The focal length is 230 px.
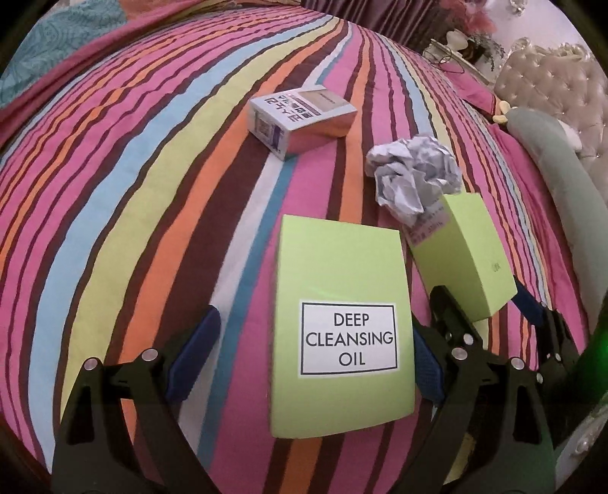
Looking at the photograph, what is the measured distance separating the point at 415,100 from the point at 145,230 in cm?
41.7

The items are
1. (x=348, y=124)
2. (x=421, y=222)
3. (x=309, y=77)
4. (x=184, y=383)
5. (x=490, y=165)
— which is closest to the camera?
(x=184, y=383)

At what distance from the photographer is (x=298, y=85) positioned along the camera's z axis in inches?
8.62

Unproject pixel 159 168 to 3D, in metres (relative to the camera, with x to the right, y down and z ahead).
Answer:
(-0.099, -0.054, 0.133)

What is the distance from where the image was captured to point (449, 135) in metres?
0.289

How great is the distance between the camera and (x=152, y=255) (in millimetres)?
110

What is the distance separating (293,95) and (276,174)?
6.9 cm

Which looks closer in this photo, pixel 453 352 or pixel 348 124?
pixel 453 352

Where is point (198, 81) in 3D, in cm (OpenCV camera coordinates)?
(-11.1, -17.5, 18.4)

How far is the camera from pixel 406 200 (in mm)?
132

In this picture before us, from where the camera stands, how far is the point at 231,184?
0.142 meters

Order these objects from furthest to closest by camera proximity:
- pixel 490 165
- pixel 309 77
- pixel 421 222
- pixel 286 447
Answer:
pixel 490 165
pixel 309 77
pixel 421 222
pixel 286 447

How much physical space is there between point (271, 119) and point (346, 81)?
199 mm

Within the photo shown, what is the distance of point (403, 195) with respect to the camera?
13.2 cm

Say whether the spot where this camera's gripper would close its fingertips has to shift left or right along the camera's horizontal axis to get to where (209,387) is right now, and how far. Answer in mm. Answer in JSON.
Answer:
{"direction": "left", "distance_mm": 45}

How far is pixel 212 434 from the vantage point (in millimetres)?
81

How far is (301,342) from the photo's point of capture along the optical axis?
7.7 cm

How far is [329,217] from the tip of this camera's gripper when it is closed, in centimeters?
6.0

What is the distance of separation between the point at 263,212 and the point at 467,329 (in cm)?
13.5

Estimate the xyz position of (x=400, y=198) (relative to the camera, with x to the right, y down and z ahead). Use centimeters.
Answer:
(5.8, -2.9, 13.1)

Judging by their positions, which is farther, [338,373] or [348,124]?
[348,124]

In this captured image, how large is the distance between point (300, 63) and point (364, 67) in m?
0.146

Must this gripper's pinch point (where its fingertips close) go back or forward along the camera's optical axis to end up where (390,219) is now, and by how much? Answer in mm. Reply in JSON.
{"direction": "forward", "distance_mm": 34}

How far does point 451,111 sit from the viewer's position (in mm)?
372

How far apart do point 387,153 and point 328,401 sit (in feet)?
0.494

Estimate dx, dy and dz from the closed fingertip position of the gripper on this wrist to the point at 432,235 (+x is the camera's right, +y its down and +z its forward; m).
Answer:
(0.084, -0.042, 0.006)

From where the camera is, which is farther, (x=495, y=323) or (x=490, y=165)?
(x=490, y=165)
